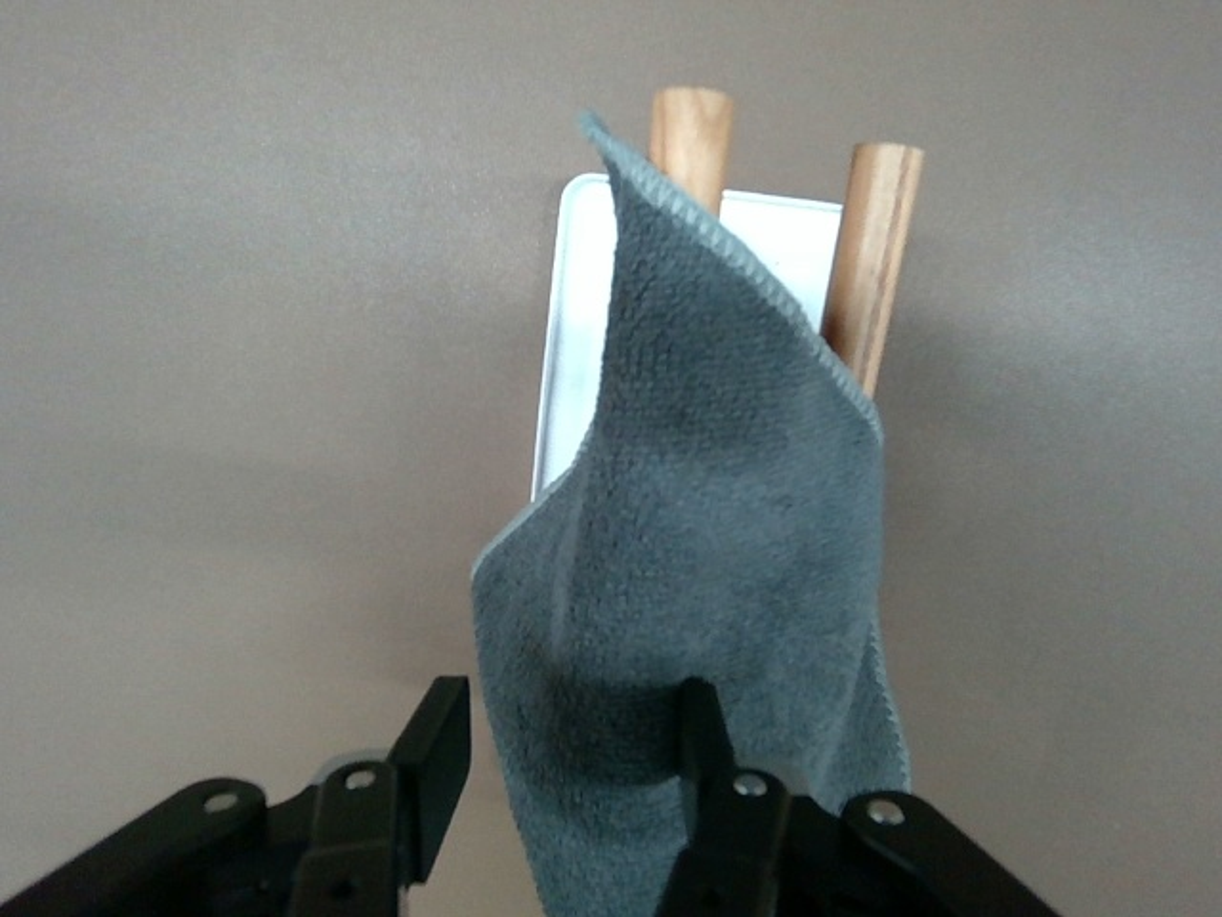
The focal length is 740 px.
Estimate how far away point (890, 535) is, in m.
0.283
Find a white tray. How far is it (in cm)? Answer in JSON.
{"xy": [787, 230], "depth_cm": 25.5}
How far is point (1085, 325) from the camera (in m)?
0.263
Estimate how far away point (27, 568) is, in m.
0.291
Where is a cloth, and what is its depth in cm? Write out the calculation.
Position in the image: (707, 543)
Endpoints: (511, 525), (880, 495)
Size in pixels = √((880 − 511)² + (525 − 495)²) = 370 px
True size ≈ 7.8 cm
Depth = focal length × true size ÷ size in pixels = 740 × 7.8 ÷ 370 = 15.6 cm
